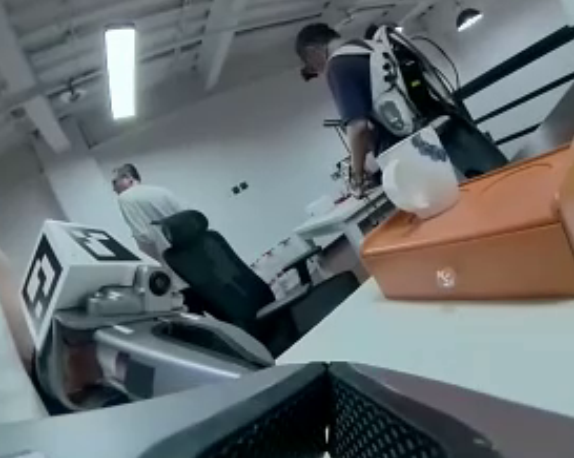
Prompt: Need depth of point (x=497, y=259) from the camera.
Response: 0.23 m

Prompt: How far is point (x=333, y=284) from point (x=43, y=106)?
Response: 2.96 m

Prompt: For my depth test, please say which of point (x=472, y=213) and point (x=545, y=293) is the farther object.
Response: point (x=472, y=213)

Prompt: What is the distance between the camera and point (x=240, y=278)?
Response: 1.65 m

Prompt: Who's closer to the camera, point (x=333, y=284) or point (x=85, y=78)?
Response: point (x=333, y=284)

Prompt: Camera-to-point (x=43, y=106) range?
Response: 2.44 m

